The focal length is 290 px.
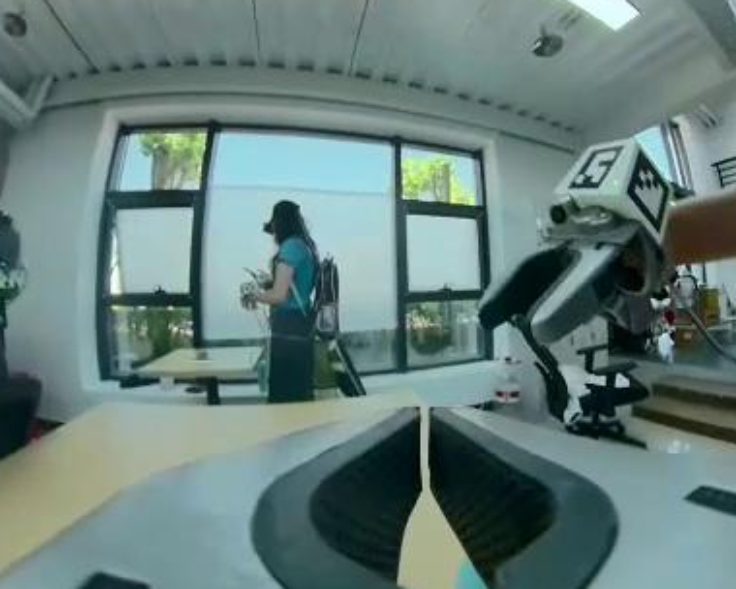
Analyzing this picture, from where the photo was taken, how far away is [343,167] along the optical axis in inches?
101.01

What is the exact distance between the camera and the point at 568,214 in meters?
0.212

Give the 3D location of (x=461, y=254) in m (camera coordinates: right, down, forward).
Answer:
(0.925, -0.390, 2.769)

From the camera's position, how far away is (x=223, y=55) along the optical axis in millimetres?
1787

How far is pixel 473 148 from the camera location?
272.3 centimetres

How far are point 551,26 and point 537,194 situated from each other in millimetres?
1655

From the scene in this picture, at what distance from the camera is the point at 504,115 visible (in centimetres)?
242.2

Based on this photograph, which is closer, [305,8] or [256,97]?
[305,8]

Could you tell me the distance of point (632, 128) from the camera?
1.902m

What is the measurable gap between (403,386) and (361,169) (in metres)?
1.978

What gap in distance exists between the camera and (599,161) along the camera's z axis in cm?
18.8

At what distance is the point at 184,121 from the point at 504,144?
3.055 metres

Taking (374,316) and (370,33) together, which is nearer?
(370,33)

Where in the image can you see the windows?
(239, 237)

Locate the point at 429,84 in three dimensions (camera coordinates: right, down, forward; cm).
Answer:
(48.2, -184.9, 215.5)

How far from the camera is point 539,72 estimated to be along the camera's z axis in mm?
1774

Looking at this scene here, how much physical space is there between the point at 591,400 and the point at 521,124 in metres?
2.676

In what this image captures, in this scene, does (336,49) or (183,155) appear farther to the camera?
(183,155)
